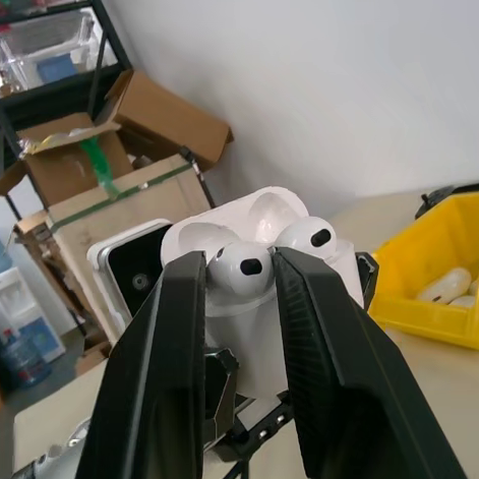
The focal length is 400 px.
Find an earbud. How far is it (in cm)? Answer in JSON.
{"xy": [239, 268], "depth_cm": 9.8}
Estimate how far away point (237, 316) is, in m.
0.102
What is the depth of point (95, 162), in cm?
101.8
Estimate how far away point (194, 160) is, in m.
1.128
